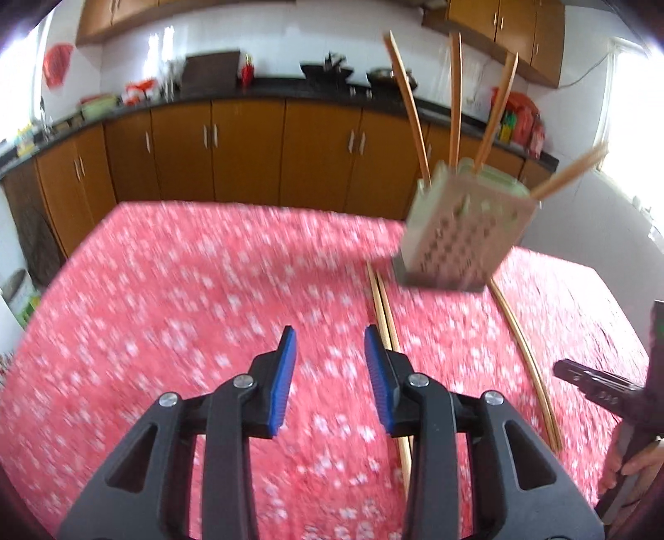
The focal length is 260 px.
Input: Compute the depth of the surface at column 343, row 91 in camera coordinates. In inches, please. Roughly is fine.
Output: 46 inches
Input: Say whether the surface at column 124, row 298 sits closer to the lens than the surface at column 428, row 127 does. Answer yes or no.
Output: yes
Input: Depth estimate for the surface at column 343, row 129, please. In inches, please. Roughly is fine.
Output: 45 inches
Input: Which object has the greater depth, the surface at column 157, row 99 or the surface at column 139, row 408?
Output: the surface at column 157, row 99
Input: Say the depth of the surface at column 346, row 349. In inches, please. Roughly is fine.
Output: 8 inches
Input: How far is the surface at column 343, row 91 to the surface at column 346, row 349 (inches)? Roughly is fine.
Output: 57 inches
